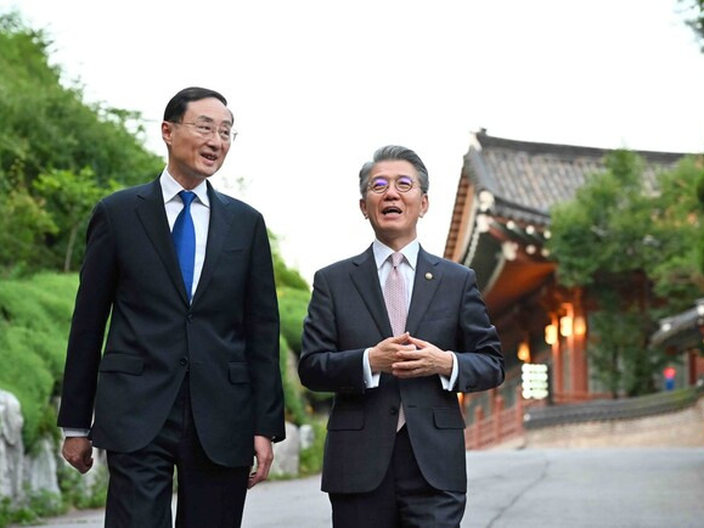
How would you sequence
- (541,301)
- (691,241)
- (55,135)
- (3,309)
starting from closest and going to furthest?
1. (3,309)
2. (55,135)
3. (691,241)
4. (541,301)

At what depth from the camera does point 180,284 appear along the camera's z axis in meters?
4.84

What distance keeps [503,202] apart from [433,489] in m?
26.5

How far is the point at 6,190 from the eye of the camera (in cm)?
1616

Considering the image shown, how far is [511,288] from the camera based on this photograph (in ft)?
118

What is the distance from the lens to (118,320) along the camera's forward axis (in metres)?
4.85

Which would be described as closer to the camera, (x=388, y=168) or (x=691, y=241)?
(x=388, y=168)

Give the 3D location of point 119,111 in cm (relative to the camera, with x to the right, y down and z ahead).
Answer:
(-287, -188, 1824)

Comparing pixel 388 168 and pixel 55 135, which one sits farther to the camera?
pixel 55 135

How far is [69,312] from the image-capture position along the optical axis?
13370mm

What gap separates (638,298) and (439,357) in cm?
2612

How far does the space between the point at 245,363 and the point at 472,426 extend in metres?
32.7

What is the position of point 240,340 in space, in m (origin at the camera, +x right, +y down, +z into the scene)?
(-0.38, 0.26, 4.99)

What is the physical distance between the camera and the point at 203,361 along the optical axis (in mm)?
4788

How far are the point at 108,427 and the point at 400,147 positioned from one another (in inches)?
55.5

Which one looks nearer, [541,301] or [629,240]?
[629,240]

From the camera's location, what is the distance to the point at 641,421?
95.2ft

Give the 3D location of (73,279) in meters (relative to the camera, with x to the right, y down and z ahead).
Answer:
(-2.73, 0.15, 14.49)

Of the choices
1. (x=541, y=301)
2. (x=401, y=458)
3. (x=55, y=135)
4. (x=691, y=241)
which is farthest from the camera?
(x=541, y=301)

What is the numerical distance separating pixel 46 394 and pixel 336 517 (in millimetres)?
7136

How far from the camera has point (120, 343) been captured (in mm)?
4811

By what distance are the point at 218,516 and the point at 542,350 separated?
32846 millimetres

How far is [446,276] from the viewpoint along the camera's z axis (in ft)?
17.0
